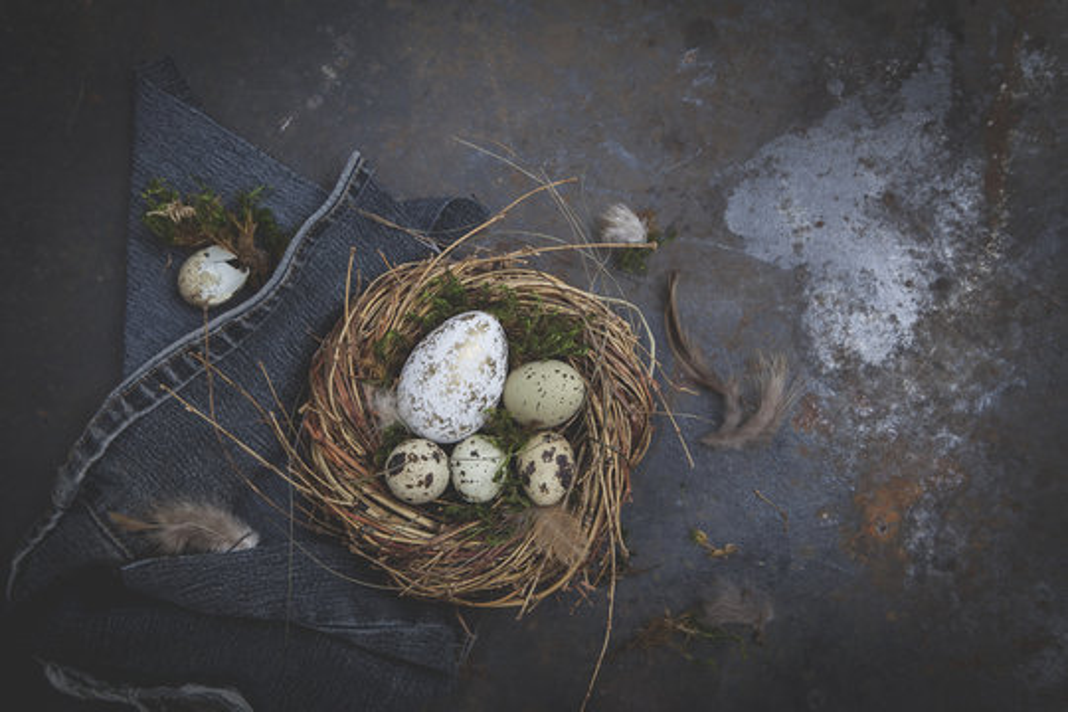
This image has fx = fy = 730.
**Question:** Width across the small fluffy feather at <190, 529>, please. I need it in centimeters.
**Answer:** Looks like 2.2 cm.

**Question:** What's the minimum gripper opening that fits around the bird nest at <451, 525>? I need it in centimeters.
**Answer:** That'd be about 15.7 cm.

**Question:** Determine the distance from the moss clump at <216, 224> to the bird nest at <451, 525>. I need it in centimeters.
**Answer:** It comes to 17.4 cm.

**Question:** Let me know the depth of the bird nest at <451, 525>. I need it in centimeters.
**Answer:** Maybe 31.2 cm.

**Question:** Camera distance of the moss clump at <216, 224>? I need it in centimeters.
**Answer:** Looks like 33.4 cm.

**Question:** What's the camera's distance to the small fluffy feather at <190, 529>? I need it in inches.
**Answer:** 12.8 in, roughly.

